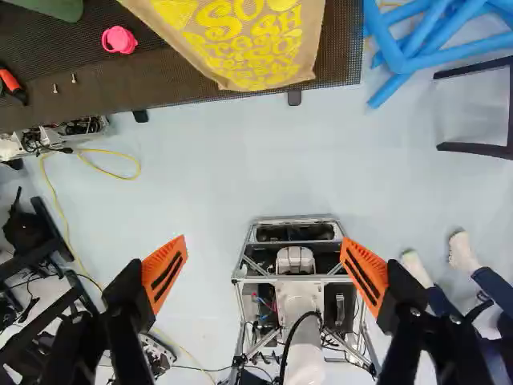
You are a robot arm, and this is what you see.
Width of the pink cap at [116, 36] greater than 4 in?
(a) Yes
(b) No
b
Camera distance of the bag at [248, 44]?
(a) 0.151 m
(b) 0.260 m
b
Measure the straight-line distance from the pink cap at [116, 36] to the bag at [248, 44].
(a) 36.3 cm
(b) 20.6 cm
a
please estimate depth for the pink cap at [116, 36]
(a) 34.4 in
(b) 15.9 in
b
